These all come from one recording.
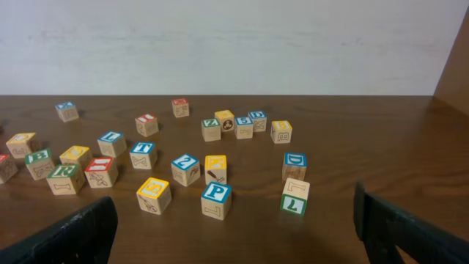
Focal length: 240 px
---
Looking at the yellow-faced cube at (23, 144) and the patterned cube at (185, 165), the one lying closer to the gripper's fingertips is the patterned cube.
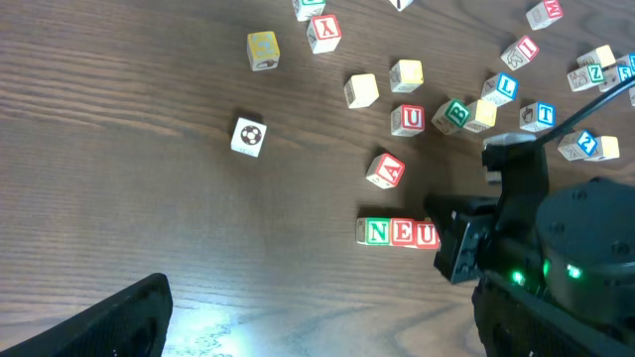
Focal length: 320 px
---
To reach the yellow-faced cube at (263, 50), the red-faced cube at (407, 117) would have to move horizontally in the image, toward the left.
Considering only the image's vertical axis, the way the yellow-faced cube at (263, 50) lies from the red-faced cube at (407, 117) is up.
